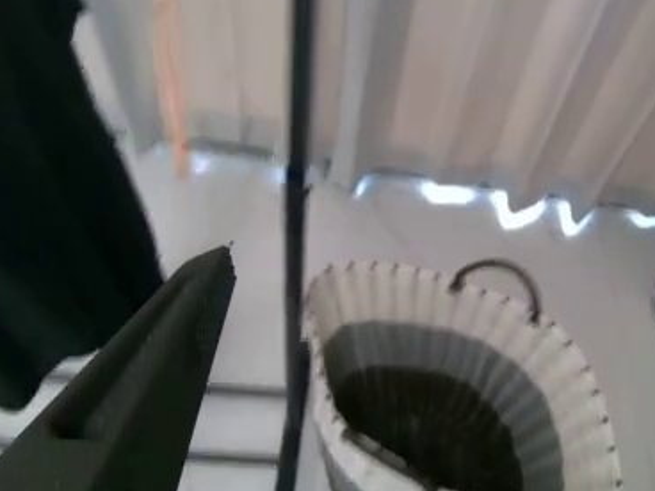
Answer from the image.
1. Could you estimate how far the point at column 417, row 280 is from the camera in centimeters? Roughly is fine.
About 91 cm
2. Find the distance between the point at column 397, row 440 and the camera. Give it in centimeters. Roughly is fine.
About 113 cm
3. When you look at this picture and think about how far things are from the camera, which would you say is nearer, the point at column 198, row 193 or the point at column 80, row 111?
The point at column 80, row 111
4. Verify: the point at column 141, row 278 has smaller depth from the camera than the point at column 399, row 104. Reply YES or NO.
YES
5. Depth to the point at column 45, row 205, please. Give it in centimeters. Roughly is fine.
About 57 cm
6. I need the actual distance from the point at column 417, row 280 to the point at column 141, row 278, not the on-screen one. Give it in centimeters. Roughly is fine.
About 41 cm
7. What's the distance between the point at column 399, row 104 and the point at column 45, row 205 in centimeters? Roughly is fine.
About 102 cm
